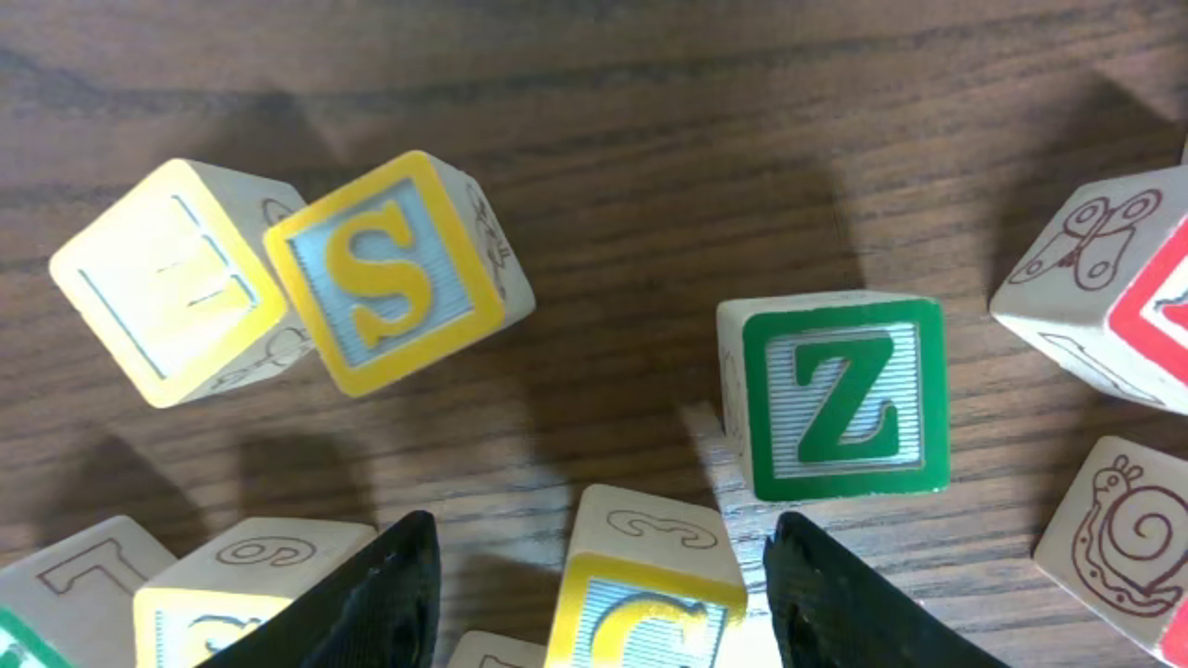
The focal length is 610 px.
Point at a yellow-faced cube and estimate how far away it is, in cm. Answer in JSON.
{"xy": [208, 602], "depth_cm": 10.0}
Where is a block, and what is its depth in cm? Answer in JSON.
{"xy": [394, 258], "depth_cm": 9.2}
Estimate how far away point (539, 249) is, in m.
0.120
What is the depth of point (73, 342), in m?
0.129
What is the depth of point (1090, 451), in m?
0.117
